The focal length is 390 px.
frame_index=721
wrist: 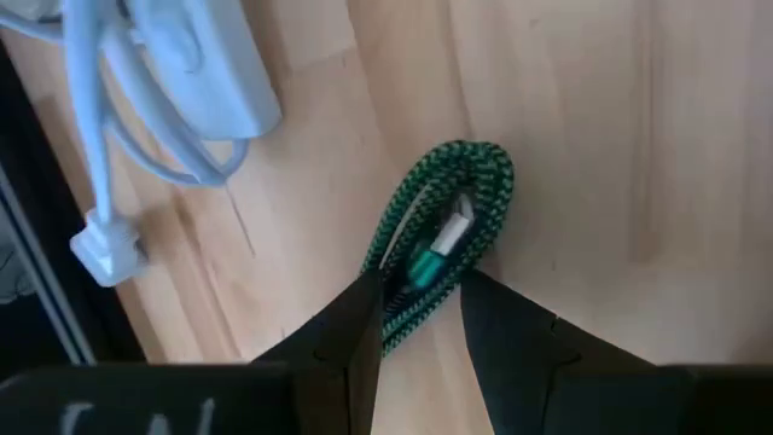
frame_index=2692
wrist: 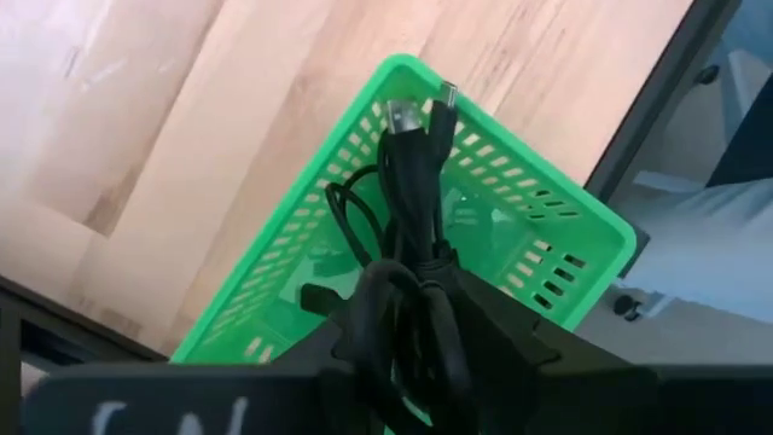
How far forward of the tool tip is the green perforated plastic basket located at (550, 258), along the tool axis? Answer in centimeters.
6.0 centimetres ahead.
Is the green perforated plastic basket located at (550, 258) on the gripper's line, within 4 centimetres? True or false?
False
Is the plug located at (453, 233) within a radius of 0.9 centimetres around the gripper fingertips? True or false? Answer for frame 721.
False
